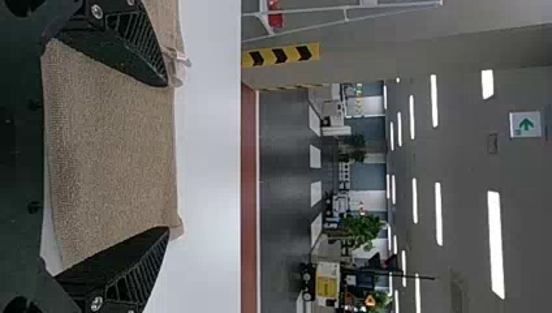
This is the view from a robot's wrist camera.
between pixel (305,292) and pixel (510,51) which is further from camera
pixel (305,292)
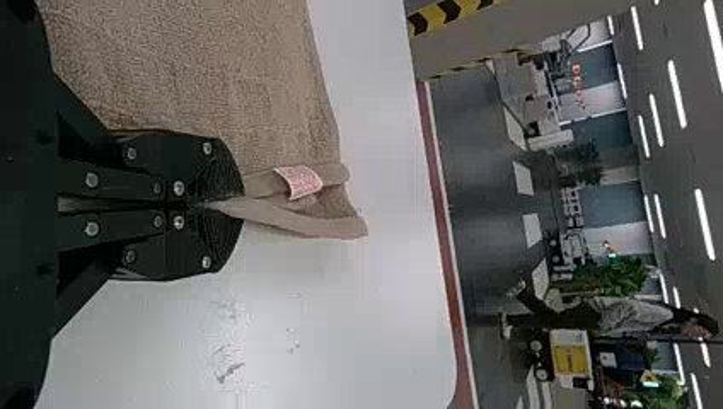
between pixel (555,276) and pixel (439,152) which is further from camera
pixel (555,276)
